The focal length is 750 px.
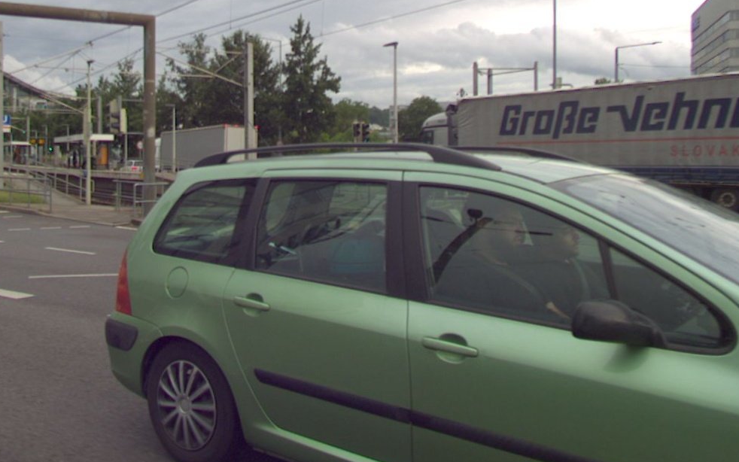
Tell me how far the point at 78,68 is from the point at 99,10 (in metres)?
15.3

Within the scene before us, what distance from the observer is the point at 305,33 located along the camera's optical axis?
189ft

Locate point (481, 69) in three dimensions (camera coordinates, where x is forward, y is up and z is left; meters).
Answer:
(54.80, 11.25, -7.81)

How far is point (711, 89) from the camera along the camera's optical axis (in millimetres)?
23787

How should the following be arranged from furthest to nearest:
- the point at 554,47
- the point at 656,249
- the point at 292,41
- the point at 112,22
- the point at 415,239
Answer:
the point at 292,41 → the point at 554,47 → the point at 112,22 → the point at 656,249 → the point at 415,239

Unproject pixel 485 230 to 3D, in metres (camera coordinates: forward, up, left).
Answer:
(2.82, 0.01, -0.41)

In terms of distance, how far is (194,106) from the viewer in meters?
66.0

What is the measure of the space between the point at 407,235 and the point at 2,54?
31418mm

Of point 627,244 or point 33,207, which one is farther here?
point 33,207

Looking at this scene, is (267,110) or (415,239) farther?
(267,110)

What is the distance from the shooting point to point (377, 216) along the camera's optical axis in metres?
3.43

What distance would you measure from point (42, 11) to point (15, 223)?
5190 mm

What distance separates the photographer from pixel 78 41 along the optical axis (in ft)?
104

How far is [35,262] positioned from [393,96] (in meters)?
15.1

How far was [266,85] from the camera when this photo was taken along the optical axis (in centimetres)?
6473

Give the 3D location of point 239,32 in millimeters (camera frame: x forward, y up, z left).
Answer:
(64406, 17030, 11388)

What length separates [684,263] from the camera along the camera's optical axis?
149 inches

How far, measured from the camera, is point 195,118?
72828mm

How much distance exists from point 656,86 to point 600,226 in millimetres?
23083

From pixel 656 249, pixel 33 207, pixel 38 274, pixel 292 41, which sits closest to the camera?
pixel 656 249

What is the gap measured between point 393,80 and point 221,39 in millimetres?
45449

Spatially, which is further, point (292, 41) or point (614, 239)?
point (292, 41)

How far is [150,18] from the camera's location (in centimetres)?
1884
